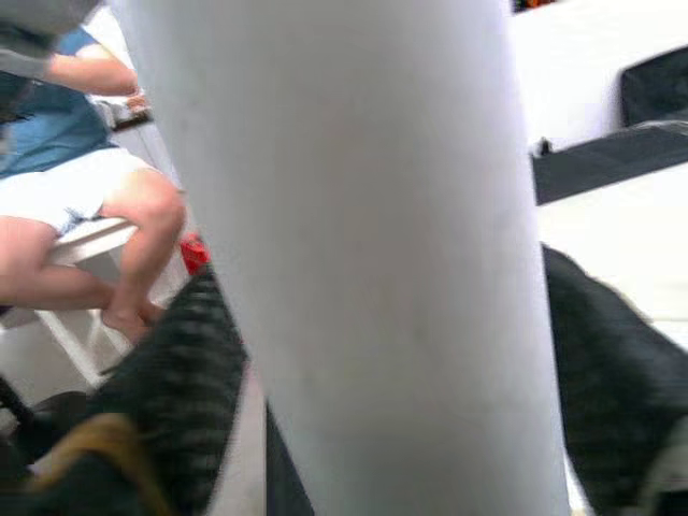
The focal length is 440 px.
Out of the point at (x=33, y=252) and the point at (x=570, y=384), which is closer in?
point at (x=570, y=384)
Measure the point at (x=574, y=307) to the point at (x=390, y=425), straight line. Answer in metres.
0.033
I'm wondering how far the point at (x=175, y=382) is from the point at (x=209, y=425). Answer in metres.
0.009
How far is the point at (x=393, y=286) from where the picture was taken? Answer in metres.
0.048
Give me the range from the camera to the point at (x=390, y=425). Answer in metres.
0.052
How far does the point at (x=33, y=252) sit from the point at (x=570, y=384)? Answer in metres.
1.013
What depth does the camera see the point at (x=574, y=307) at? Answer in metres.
0.064
